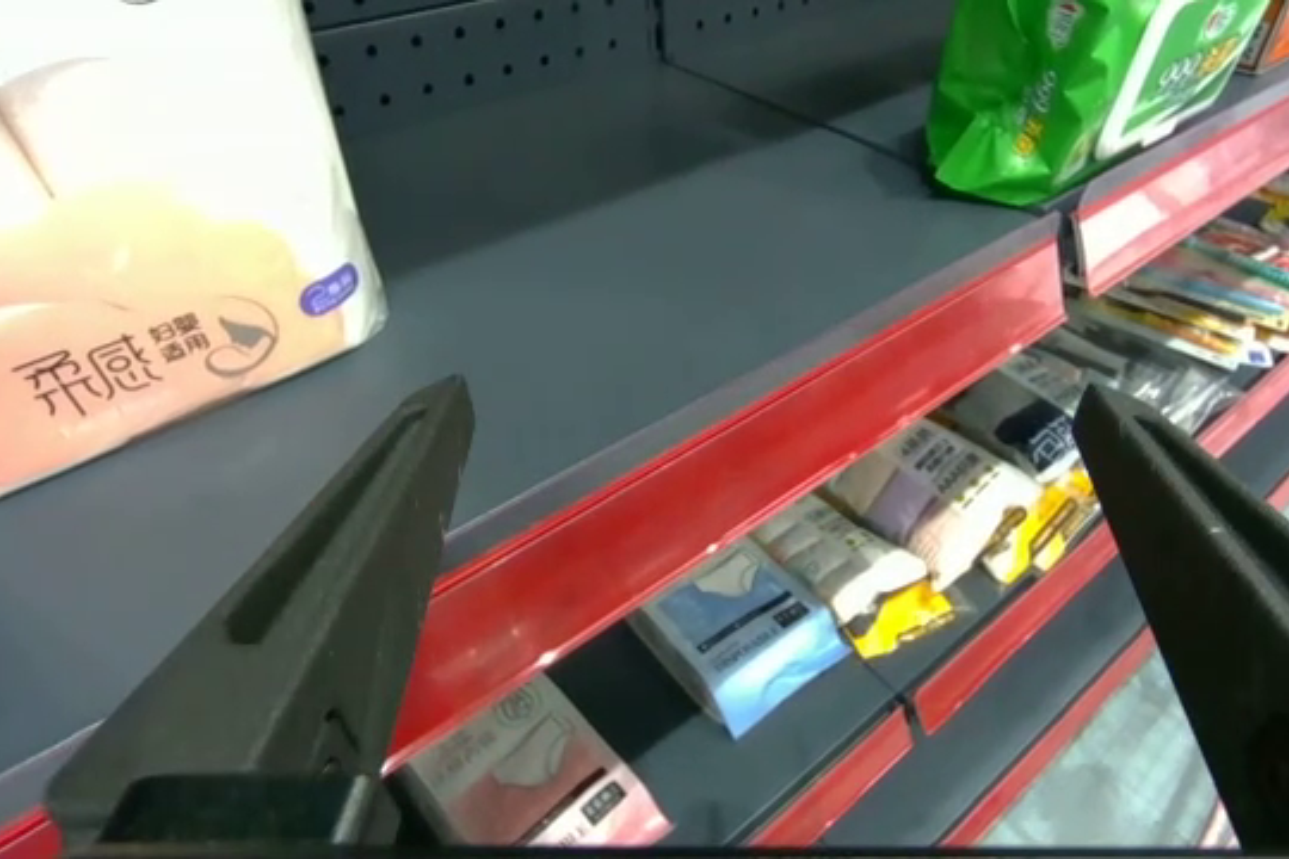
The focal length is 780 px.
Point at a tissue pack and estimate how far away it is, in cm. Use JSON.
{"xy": [738, 631], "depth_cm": 63.0}
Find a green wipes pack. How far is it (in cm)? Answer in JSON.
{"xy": [1072, 75], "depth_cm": 31.0}
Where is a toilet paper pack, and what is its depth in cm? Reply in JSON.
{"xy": [521, 779], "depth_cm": 56.0}
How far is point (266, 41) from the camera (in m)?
0.221
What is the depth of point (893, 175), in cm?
38.3
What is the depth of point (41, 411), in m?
0.238
